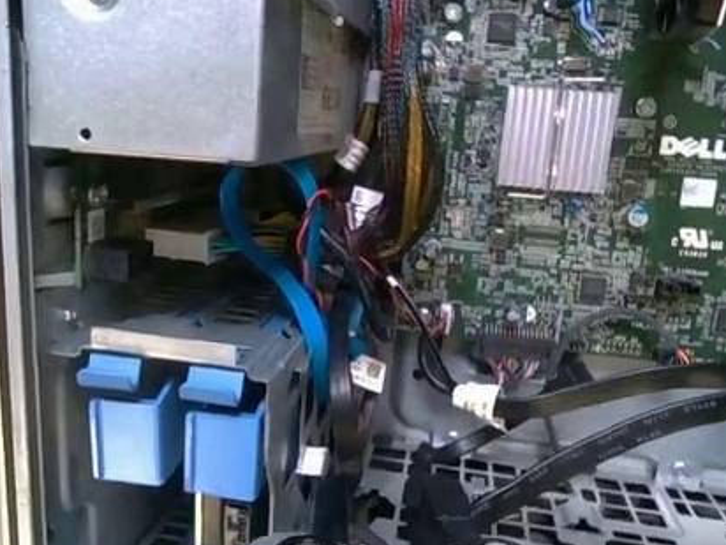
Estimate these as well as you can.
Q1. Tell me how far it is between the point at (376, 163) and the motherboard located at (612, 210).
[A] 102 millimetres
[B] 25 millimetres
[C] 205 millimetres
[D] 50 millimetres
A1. A

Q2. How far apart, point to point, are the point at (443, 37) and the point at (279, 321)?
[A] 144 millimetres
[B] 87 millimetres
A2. A

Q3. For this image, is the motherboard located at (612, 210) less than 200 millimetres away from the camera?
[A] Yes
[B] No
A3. B

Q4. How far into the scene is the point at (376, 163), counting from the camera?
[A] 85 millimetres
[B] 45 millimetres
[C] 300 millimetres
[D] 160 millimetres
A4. C

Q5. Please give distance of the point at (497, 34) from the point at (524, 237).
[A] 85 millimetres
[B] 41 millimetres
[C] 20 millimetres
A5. A

